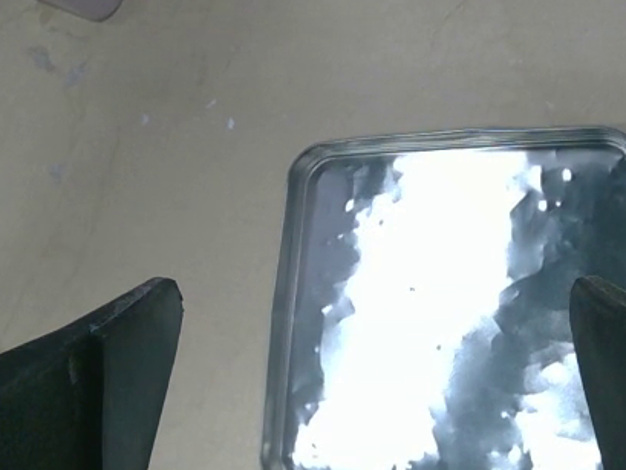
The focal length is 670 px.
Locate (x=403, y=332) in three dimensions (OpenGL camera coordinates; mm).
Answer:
(46, -49, -330)

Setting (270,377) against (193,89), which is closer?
(270,377)

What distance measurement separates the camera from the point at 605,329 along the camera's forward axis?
0.122 metres

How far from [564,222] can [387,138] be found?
10.2 cm

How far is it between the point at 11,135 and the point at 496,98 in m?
0.373

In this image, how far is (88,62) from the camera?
48.7 centimetres

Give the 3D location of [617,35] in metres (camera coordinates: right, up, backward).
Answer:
(0.143, 0.093, -0.297)

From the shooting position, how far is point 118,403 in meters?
0.118

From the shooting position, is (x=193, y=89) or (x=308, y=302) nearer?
(x=308, y=302)

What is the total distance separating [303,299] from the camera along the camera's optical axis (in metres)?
0.362

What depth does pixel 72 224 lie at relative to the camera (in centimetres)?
47.2

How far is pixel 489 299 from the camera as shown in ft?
1.014

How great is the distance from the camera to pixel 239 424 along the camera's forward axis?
380 mm

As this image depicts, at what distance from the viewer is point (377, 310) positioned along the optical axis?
339 mm

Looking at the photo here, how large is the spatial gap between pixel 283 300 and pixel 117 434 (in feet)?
0.820

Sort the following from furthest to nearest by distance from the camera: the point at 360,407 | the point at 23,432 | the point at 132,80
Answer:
1. the point at 132,80
2. the point at 360,407
3. the point at 23,432

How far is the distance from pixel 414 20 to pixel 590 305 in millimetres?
260

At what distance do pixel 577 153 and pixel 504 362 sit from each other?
0.102 meters

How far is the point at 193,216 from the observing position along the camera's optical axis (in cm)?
41.7

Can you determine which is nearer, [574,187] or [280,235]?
[574,187]

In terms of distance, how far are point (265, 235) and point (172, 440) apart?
0.134 meters

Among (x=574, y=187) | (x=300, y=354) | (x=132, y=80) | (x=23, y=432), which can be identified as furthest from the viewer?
(x=132, y=80)

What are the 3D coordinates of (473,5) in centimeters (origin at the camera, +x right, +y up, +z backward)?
(8.4, 12.0, -33.7)
